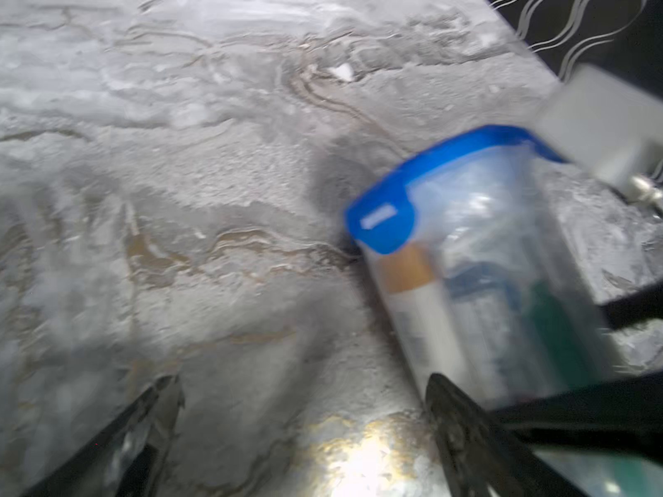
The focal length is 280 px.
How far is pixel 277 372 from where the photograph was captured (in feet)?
0.429

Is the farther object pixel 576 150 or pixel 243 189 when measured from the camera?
pixel 243 189

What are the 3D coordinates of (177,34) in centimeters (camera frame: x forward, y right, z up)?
(17.0, -10.3, 13.4)

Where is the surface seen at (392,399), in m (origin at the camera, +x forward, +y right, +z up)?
(0.149, 0.030, -0.071)

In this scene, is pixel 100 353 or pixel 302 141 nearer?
pixel 100 353

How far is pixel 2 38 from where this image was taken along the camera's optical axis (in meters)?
0.126

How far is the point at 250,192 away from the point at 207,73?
0.279 feet

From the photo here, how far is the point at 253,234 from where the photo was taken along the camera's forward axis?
14.7cm

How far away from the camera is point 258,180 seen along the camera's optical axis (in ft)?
0.518

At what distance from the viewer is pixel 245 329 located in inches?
5.14

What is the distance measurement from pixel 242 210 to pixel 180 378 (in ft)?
0.264

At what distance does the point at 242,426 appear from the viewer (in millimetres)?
119

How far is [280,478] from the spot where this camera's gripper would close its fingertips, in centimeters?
5.0

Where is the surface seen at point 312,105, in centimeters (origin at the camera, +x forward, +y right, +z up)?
(19.3, -1.5, 9.6)

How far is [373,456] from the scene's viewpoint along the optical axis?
136 mm

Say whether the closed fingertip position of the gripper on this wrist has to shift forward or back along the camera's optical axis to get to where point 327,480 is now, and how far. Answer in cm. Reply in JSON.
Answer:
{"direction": "forward", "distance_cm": 2.8}

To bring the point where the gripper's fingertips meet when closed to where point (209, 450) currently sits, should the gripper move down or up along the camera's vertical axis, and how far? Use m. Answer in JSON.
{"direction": "down", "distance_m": 0.030}

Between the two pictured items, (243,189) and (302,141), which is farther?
(302,141)

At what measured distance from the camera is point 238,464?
0.374ft

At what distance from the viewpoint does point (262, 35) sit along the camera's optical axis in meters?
0.198

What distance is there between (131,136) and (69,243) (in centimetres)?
6.1

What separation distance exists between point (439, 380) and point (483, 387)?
36mm

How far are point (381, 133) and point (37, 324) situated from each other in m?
0.218

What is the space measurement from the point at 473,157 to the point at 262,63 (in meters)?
0.158

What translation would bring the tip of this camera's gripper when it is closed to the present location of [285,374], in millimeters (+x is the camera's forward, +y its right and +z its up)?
(35, -12, -9)
